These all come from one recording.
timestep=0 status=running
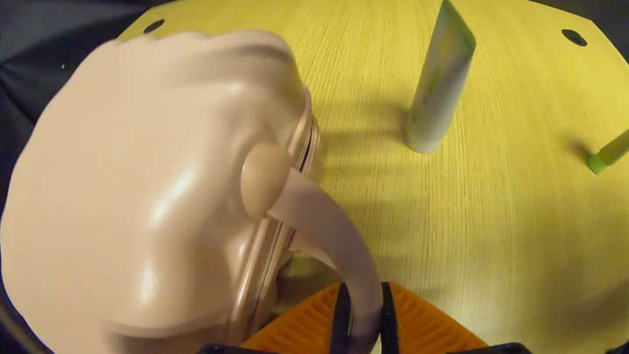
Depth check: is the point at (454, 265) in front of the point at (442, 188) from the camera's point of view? Yes
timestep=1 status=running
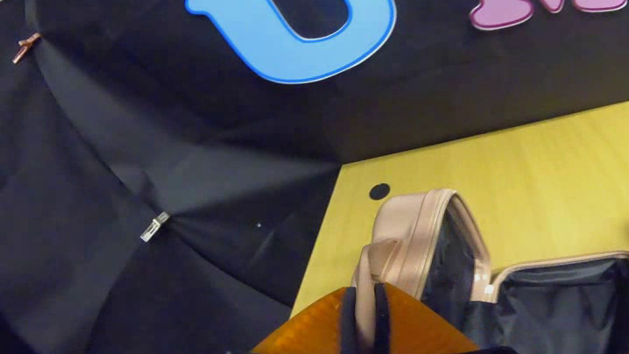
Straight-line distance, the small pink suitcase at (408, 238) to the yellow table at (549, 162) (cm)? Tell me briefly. They're about 49cm apart.
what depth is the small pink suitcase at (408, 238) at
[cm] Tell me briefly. I'd estimate 18cm.
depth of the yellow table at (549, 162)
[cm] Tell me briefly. The yellow table at (549, 162) sits about 42cm away.
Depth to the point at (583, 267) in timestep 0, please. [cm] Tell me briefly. Roughly 16cm from the viewpoint.
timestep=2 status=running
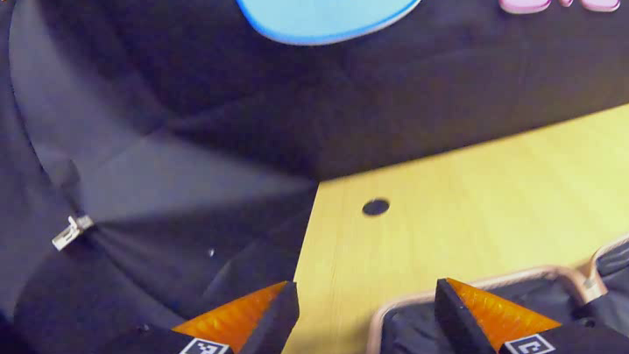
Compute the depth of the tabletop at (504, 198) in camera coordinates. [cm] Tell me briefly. It's 37cm away.
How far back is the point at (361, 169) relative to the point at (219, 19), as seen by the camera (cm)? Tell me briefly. 23cm behind.
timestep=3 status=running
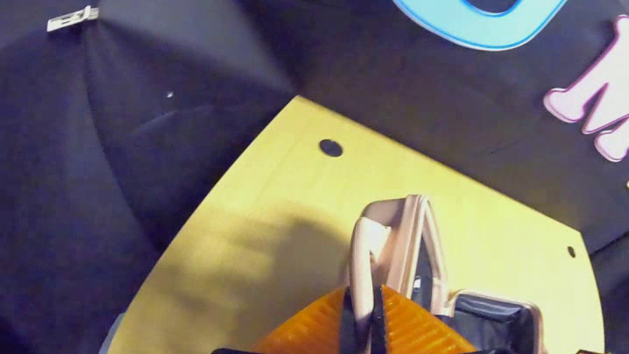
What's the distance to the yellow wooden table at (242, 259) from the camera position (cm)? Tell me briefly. Depth: 38cm.
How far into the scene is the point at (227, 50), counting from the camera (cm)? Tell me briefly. It's about 51cm away.
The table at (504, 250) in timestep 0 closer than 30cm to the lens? Yes
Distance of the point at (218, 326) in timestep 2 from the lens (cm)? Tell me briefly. Maybe 10cm.
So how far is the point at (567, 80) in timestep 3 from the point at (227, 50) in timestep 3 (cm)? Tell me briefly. Around 67cm.
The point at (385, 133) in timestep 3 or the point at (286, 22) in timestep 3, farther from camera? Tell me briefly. The more distant is the point at (385, 133) in timestep 3.
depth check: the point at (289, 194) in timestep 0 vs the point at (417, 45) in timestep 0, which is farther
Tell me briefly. The point at (417, 45) in timestep 0 is deeper.
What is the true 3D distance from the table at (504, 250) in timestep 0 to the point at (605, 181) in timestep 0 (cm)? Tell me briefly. 17cm
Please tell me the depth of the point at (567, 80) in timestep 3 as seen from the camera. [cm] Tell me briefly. I'd say 31cm.
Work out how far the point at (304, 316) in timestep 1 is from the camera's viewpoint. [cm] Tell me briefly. Estimated at 11cm.
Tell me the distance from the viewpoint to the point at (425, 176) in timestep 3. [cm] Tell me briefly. Somewhere near 64cm.
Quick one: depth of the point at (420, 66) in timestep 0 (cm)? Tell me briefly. Looks like 28cm.
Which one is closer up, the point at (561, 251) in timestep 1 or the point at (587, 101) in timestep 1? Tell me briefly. The closer one is the point at (561, 251) in timestep 1.
